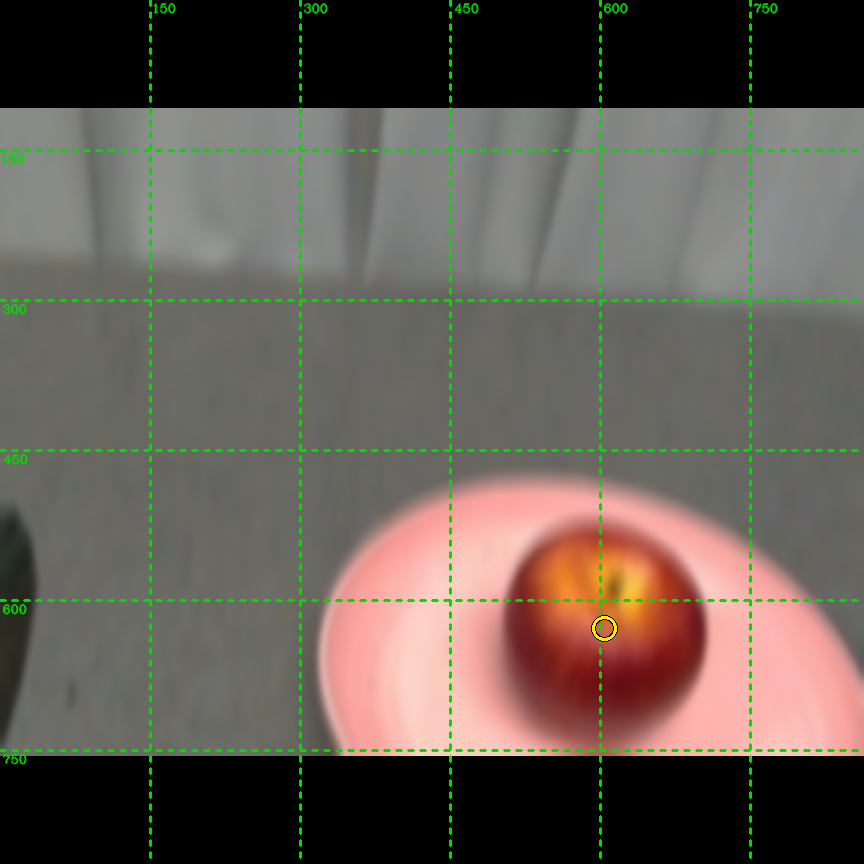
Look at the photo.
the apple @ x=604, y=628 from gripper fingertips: 29.7 centimetres
